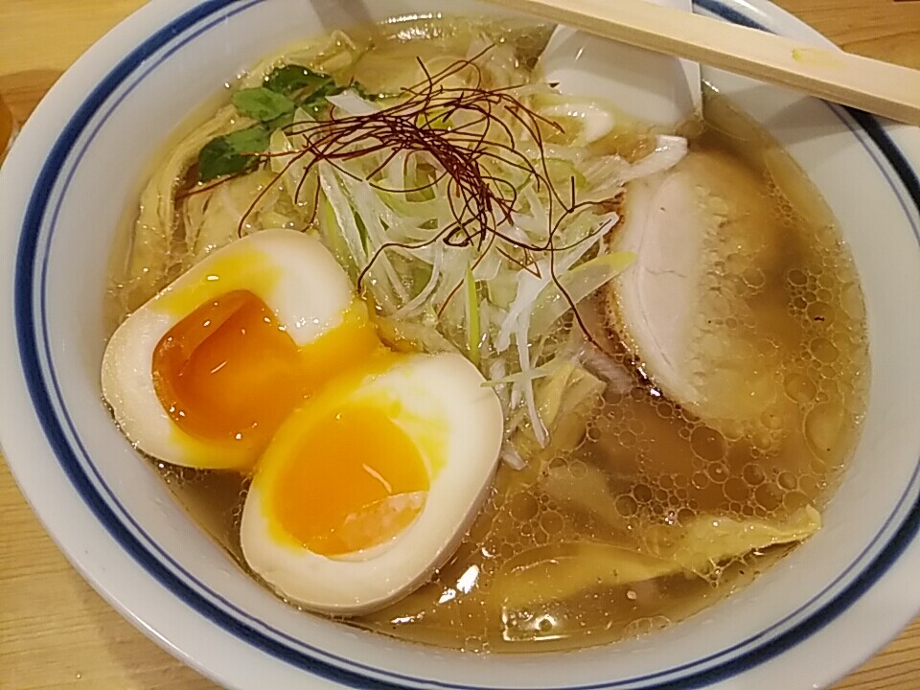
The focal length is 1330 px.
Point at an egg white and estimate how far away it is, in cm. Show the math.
Pixel: (446, 509)
Edge pixels: (288, 599), (482, 379)
Apparent span = sqrt((482 - 288)^2 + (599 - 379)^2) = 293 px
True span ≈ 5.7 cm
Distance from the camera = focal length * true span / apparent span = 1330 * 5.7 / 293 = 25.9 cm
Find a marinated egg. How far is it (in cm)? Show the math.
Pixel: (234, 351)
Edge pixels: (123, 427), (345, 274)
Apparent span = sqrt((345 - 123)^2 + (427 - 274)^2) = 270 px
True span ≈ 5.4 cm
Distance from the camera = focal length * true span / apparent span = 1330 * 5.4 / 270 = 26.6 cm
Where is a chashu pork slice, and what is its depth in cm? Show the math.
Pixel: (700, 289)
Edge pixels: (682, 159), (723, 431)
Apparent span = sqrt((723 - 682)^2 + (431 - 159)^2) = 275 px
True span ≈ 6.2 cm
Distance from the camera = focal length * true span / apparent span = 1330 * 6.2 / 275 = 30.0 cm
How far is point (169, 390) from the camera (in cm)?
26.0
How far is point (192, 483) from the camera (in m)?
0.267
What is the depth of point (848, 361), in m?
0.295
